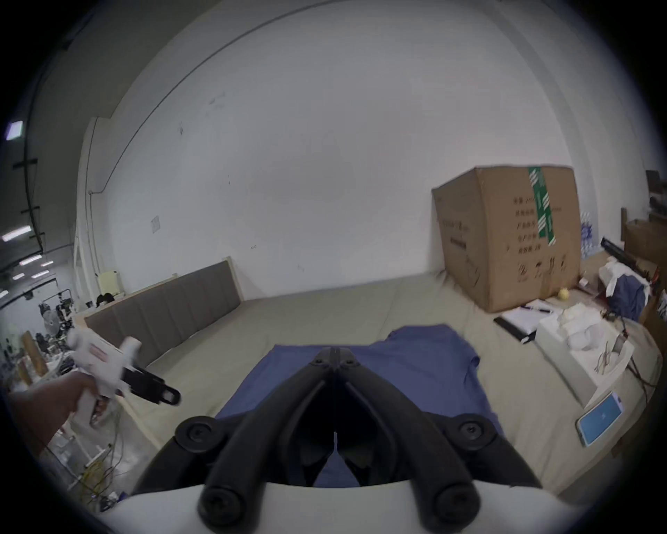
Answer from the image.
Measured in 3D, the distance from point <254, 349> to point <341, 102> is 147.1 cm.
Between point <278, 294> and point <341, 102>, the one that lies farther from the camera is point <278, 294>.
The camera sees point <364, 134> at a depth of 102.3 cm.
